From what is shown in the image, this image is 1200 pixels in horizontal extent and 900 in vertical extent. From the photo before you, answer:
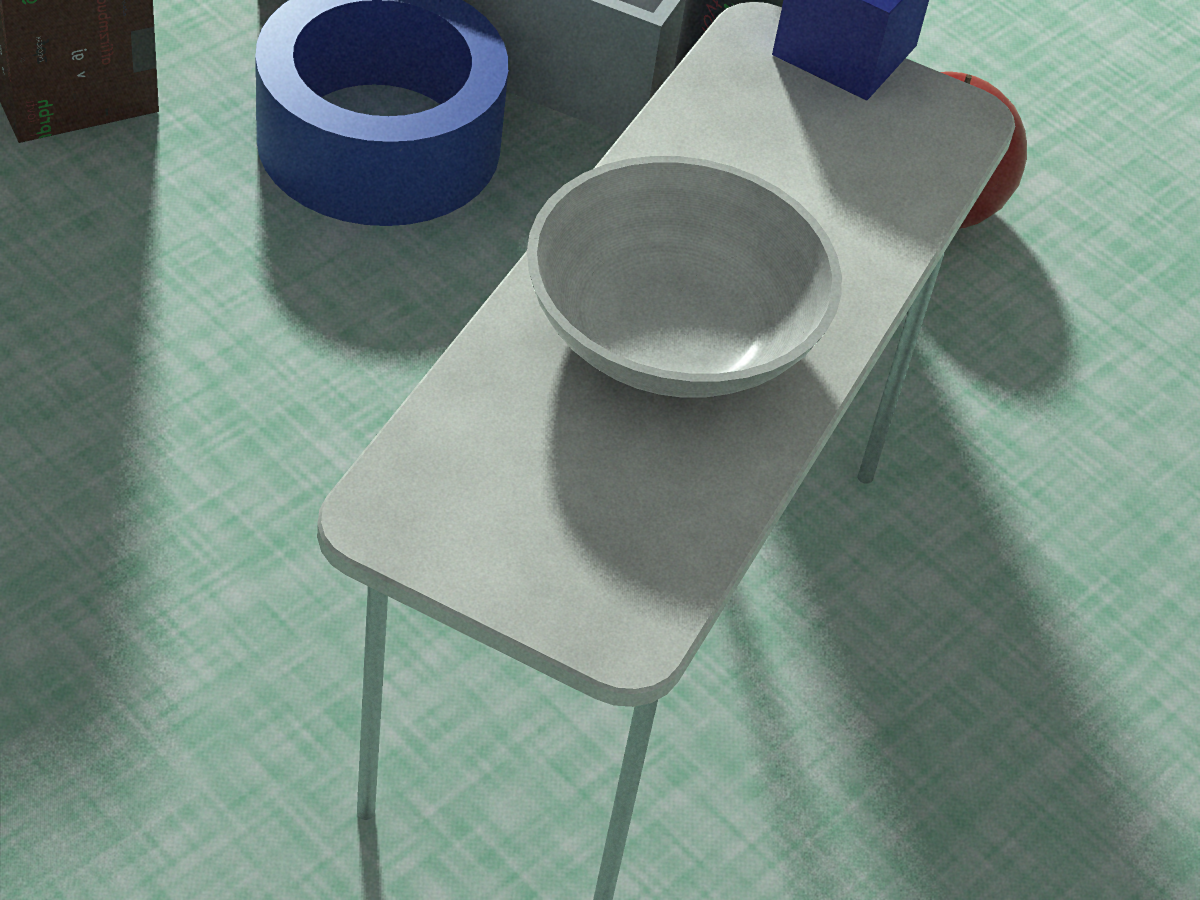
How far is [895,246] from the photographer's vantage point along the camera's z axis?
0.71 metres

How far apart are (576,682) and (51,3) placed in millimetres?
455

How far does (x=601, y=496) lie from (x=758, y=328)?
0.08 m

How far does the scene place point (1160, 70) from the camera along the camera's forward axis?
1.08 meters

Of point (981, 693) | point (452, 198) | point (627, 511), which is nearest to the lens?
point (627, 511)

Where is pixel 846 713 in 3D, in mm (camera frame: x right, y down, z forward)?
(90, 96, 812)

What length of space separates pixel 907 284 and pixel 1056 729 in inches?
8.06

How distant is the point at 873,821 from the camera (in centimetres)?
78.4

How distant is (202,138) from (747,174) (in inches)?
14.32

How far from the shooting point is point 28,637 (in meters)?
0.80

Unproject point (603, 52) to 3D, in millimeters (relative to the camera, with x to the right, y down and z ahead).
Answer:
(2, -174, 975)

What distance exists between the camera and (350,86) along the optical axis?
1.00m

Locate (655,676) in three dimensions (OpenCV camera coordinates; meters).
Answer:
(0.015, 0.061, 0.596)

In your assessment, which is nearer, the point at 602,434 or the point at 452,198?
the point at 602,434

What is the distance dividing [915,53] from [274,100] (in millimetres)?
322

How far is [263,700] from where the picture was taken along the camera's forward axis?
2.588 ft

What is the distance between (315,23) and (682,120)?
0.906 feet

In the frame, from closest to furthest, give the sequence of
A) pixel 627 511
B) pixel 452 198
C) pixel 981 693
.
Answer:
pixel 627 511 < pixel 981 693 < pixel 452 198

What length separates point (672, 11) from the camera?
959mm

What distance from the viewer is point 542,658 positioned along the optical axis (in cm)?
59.7

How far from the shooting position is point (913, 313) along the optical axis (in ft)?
2.67

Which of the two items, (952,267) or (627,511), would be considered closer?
(627,511)
